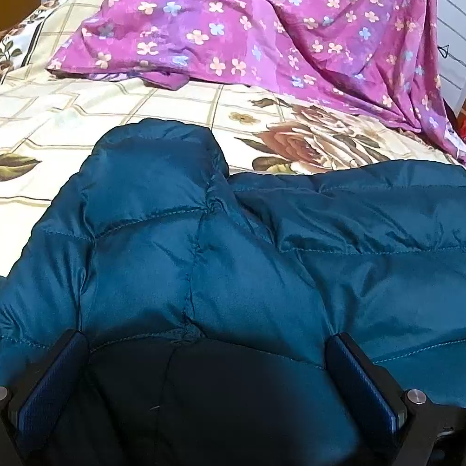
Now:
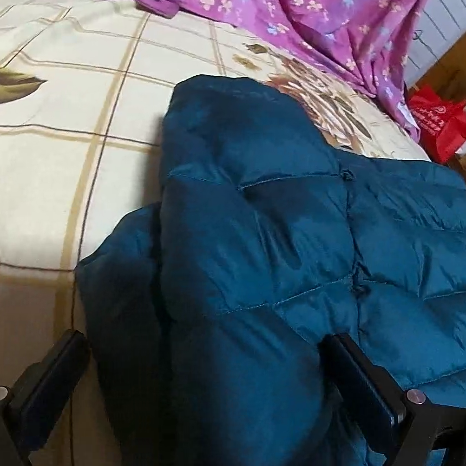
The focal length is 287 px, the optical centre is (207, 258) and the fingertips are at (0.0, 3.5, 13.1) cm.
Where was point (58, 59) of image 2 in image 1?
[57, 142]
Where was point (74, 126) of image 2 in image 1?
[45, 196]
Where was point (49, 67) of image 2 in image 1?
[48, 149]
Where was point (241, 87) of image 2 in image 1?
[135, 131]
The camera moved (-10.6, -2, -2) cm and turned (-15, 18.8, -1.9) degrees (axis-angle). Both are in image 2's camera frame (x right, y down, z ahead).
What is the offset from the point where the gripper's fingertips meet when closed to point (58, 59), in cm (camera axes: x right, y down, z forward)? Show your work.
Same point in image 1: (57, 142)
Lens distortion: noticeable, but triangulation still works here
Corrected for the turn = (57, 142) rotated by (15, -18.8, 1.9) degrees = (-140, -29)
Parallax in x = -140 - 58 = -198 px
Pixels from centre = -140 - 207 = -347 px
Depth = (focal length * move right - pixels from centre * move ahead) / parallax = (287 * (-10.6) - (-347) * (-2)) / (-198) = (-3042.2 - 694) / (-198) = -3736.2 / (-198) = 18.9 cm
Right of the camera: about -13.7 cm
Down from the camera: about -18.2 cm
From the fingertips = (right, down, depth) - fingertips = (-13.7, -18.2, 18.9) - (0.0, 3.5, 13.1) = (-13.7, -21.7, 5.8) cm
Between the fingers? no
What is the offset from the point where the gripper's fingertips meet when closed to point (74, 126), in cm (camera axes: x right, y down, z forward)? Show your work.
Same point in image 1: (45, 196)
Lens distortion: too large to triangulate
Depth by eye: about 15.8 cm
Right of the camera: about -8.7 cm
Down from the camera: about -8.5 cm
From the fingertips = (right, down, depth) - fingertips = (-8.7, -8.5, 15.8) - (0.0, 3.5, 13.1) = (-8.7, -12.0, 2.7) cm
Between the fingers? no
